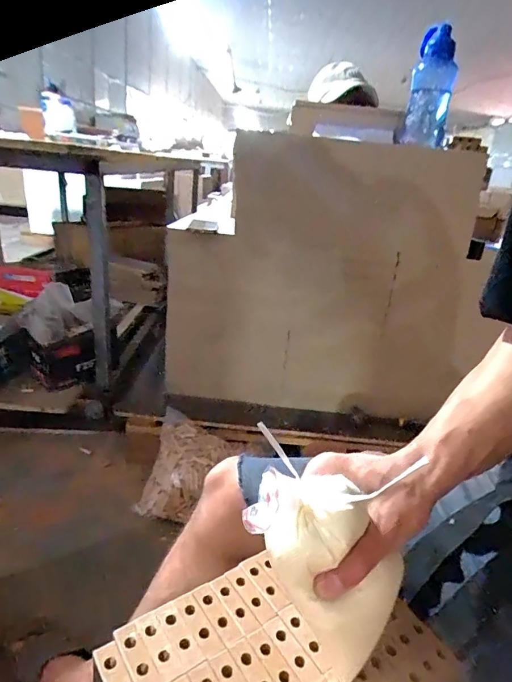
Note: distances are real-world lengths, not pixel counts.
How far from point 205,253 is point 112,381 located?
0.533 meters

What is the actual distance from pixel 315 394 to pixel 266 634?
94.8 cm

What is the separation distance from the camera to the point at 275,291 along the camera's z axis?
1.145 m

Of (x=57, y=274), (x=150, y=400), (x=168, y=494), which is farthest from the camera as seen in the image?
(x=57, y=274)

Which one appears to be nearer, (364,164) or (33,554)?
(33,554)

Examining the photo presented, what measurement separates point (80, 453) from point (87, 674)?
624 mm

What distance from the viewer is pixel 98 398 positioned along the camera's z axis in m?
1.306

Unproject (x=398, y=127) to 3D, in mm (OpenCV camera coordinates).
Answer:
(358, -536, 1066)

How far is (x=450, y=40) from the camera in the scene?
3.038ft

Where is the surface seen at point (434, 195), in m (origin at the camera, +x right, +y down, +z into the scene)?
(0.450, -0.367, 1.072)

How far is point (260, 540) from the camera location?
52.5 centimetres

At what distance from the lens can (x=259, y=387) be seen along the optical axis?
1242 millimetres

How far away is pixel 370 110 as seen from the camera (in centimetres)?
104.2

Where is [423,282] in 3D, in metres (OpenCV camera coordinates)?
(0.441, -0.153, 1.118)

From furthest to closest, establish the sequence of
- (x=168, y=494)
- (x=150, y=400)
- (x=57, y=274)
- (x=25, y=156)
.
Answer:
(x=57, y=274) → (x=150, y=400) → (x=168, y=494) → (x=25, y=156)

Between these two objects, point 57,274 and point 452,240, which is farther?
point 57,274

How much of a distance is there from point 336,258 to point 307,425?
0.480 metres

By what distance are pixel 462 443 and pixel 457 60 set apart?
3.132 ft

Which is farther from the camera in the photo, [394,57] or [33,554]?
[394,57]

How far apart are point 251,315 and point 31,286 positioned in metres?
0.895

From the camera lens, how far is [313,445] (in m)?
1.198

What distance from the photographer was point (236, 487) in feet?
1.687

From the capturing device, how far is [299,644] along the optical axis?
307mm
